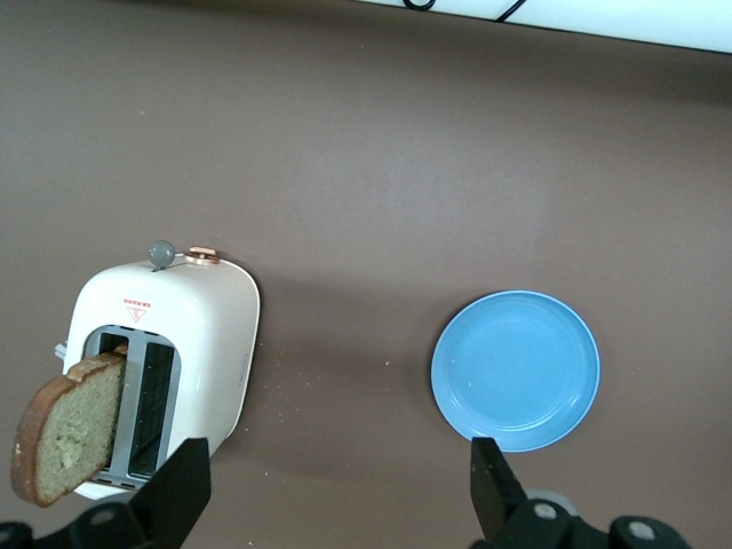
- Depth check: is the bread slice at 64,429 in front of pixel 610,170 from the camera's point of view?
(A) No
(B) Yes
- (B) Yes
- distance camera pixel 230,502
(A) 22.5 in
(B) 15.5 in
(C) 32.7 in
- (A) 22.5 in
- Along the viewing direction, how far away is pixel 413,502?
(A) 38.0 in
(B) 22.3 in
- (B) 22.3 in
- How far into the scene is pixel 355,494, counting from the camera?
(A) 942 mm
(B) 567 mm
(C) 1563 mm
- (B) 567 mm
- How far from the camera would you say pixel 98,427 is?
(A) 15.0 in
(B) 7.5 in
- (A) 15.0 in
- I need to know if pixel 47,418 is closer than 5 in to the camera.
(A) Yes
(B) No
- (B) No
